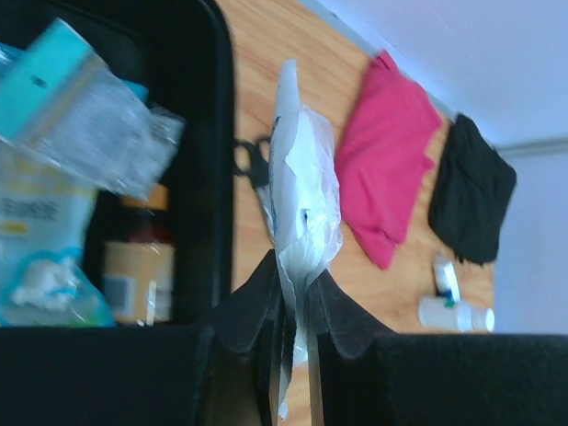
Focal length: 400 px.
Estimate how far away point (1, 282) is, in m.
0.21
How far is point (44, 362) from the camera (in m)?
0.03
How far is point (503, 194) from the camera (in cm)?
72.1
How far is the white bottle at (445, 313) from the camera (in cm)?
54.2
